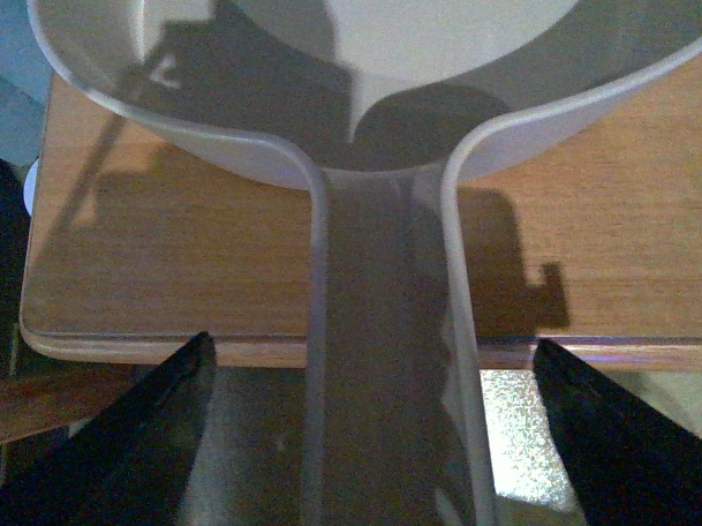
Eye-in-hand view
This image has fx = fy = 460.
| hand-cam up/down offset from the gripper's centerline to the pinkish-beige dustpan at <425, 40> (inches) | up: 2.1 |
| the pinkish-beige dustpan at <425, 40> left-right offset from the fingertips (inches) | right: 1.0 |
| forward reach from the jaw tips to the pinkish-beige dustpan at <425, 40> (inches) | 4.5 |
